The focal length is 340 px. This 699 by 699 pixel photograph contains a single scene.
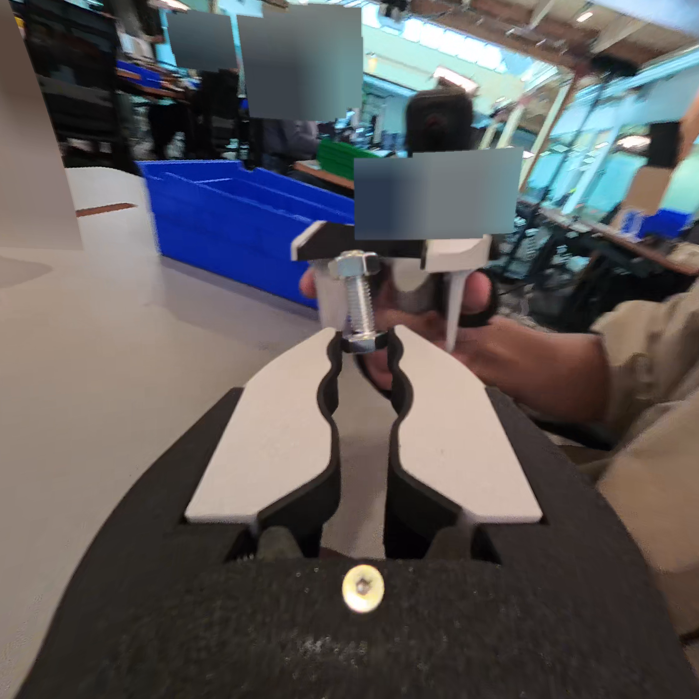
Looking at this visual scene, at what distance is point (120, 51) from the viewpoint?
3007 mm

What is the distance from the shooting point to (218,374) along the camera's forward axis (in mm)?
290

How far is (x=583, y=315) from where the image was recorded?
8.954 ft

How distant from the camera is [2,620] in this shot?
0.142 m

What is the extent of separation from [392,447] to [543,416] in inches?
15.42

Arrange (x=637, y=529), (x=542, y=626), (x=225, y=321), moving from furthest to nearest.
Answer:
(x=225, y=321), (x=637, y=529), (x=542, y=626)

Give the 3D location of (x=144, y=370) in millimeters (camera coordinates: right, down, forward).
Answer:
(-159, 17, 272)

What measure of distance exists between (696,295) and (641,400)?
11.0 cm

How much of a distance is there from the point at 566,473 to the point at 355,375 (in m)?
0.271

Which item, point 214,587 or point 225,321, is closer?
point 214,587

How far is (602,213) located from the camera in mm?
4056

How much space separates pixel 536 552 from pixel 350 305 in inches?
3.62

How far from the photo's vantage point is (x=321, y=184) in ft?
5.812

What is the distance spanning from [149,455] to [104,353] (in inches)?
4.39

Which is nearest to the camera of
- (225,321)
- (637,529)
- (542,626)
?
(542,626)

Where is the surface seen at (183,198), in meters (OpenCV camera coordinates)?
(-0.182, -0.167, 0.385)

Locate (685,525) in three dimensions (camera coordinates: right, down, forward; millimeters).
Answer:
(229, 119, 213)

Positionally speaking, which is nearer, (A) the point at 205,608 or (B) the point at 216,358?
(A) the point at 205,608

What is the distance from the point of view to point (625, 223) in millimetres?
2073

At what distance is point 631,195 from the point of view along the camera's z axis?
6.428 ft

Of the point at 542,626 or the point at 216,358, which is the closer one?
the point at 542,626

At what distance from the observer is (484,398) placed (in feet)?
0.289

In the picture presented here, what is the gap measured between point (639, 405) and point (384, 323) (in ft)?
0.965
